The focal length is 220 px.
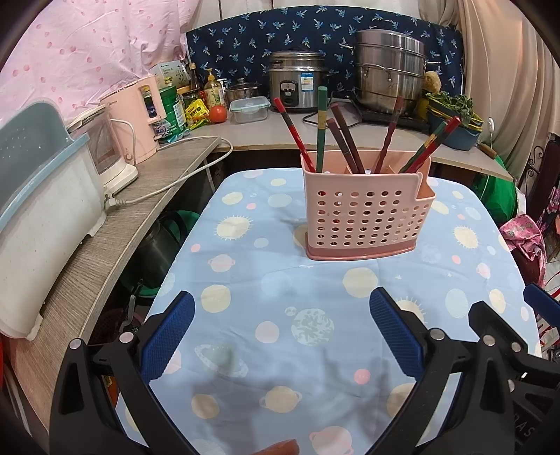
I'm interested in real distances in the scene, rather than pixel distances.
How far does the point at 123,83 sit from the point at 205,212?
26.13 inches

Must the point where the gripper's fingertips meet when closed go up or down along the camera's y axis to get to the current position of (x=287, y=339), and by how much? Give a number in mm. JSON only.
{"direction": "down", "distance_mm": 100}

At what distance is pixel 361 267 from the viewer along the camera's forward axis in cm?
29.4

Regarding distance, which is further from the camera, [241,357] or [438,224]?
[438,224]

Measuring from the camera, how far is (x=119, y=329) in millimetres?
426

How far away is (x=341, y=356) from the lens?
210 millimetres

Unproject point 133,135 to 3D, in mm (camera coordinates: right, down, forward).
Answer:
(-354, -222, 395)

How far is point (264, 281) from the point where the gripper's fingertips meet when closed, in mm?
174

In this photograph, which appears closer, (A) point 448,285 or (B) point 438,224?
(A) point 448,285

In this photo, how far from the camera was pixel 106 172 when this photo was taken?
38.8 centimetres

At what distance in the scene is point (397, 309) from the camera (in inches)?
3.24

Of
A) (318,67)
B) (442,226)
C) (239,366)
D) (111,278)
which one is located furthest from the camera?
(318,67)

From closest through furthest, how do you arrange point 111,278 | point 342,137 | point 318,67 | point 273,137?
point 342,137 → point 111,278 → point 273,137 → point 318,67

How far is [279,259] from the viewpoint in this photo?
1.062 ft

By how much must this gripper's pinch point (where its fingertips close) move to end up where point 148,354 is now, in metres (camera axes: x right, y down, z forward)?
(-0.048, 0.012, -0.073)

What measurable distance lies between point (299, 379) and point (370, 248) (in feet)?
0.666

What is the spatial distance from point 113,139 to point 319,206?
562 mm

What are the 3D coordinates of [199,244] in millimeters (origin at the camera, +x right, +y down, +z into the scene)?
(-143, 31, 363)

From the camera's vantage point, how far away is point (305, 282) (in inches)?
11.44

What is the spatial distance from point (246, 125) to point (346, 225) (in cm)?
59.7

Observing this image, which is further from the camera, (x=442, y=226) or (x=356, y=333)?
(x=442, y=226)

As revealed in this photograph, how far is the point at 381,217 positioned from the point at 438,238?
6.57 inches

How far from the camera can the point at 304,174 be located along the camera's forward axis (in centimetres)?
22.9

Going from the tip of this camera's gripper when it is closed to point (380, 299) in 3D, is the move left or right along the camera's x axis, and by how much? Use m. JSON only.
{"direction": "right", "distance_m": 0.050}

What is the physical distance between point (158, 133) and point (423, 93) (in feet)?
3.499

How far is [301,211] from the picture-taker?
400 millimetres

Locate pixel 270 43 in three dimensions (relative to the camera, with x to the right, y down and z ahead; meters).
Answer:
(-0.050, -0.890, 0.759)
